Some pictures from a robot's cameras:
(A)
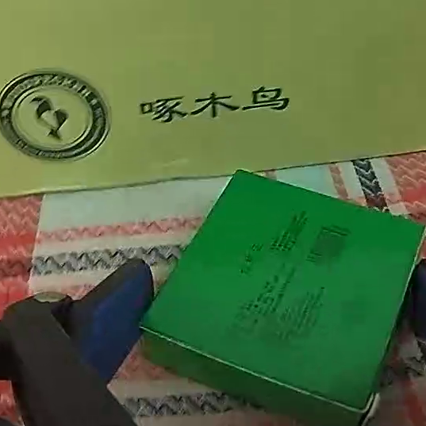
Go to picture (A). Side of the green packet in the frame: right.
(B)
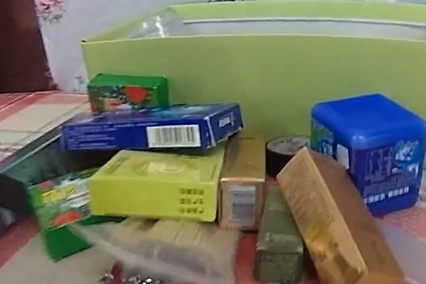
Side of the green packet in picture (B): left.
